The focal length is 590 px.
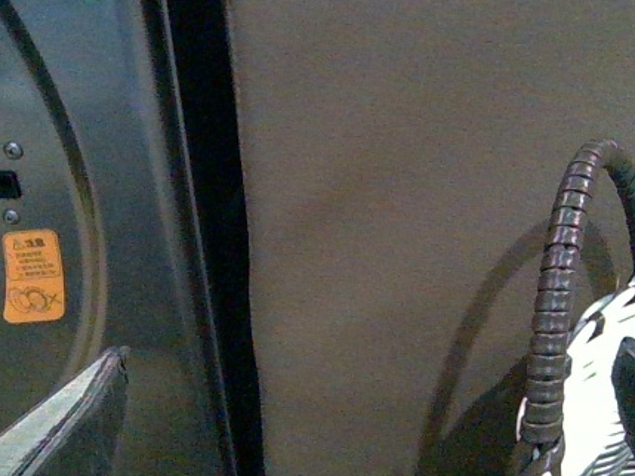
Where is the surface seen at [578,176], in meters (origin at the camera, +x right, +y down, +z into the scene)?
(0.078, -0.018, 0.177)

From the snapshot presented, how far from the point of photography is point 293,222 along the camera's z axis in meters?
0.32

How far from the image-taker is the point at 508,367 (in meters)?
0.35

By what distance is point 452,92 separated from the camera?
0.904ft

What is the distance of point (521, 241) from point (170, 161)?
0.18 metres

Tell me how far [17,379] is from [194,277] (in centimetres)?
14.0

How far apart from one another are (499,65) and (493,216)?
7.7cm

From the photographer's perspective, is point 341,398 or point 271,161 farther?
point 341,398

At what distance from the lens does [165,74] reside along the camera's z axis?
0.891 feet

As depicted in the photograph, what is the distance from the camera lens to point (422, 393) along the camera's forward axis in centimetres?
36.6

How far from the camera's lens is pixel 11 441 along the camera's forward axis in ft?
0.26

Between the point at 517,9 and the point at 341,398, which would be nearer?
the point at 517,9

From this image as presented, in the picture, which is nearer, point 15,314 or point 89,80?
point 89,80

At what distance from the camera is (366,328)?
0.35 meters

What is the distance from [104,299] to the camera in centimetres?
33.0

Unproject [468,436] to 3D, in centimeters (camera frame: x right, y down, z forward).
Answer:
(9.6, 12.7, 37.9)

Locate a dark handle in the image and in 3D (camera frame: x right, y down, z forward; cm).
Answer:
(557, 291), at (6.7, 1.5, 16.5)

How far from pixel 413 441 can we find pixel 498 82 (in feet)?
0.77
